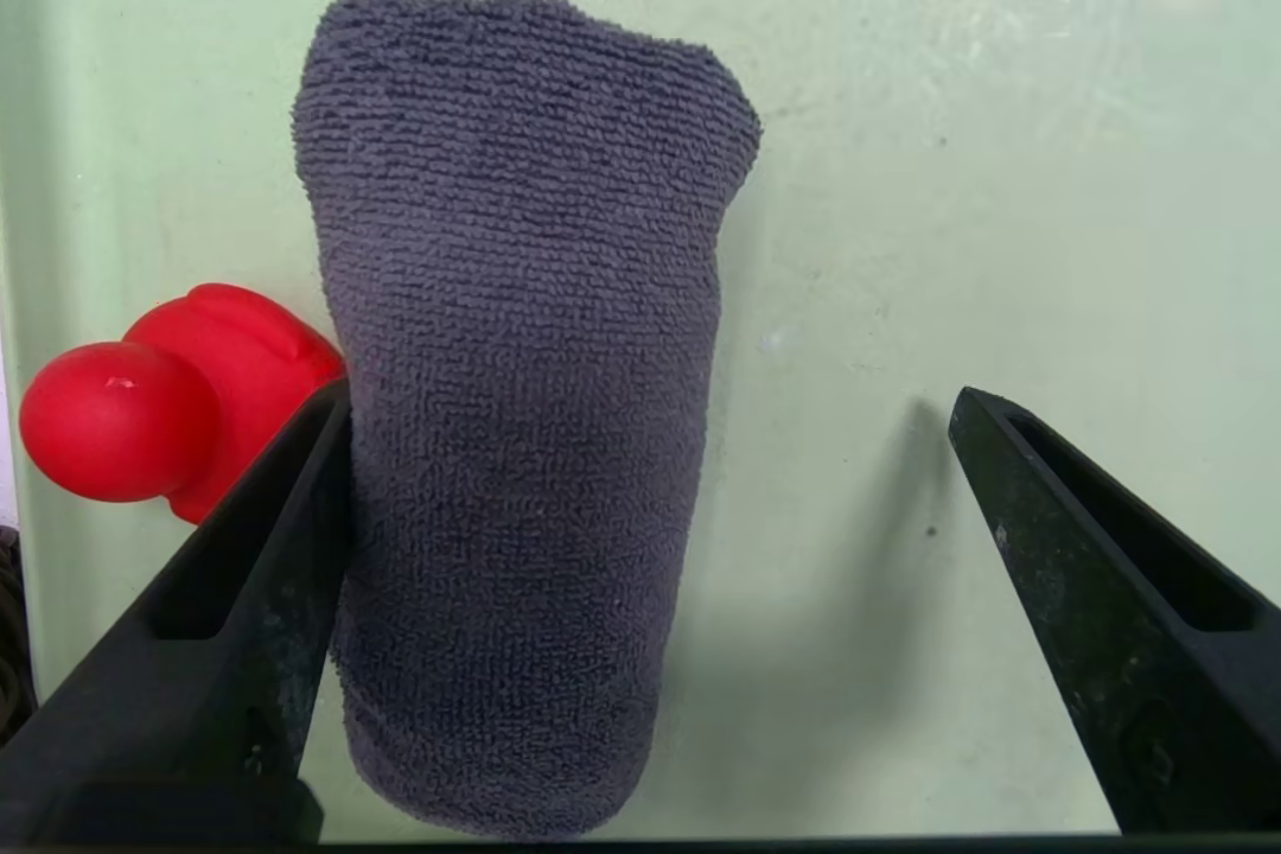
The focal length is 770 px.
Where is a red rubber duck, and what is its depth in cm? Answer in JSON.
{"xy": [158, 407], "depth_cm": 12.1}
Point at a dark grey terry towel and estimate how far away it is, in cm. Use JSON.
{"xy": [527, 140], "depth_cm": 8.4}
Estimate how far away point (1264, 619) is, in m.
0.07
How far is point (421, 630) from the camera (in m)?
0.10
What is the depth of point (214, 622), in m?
0.08
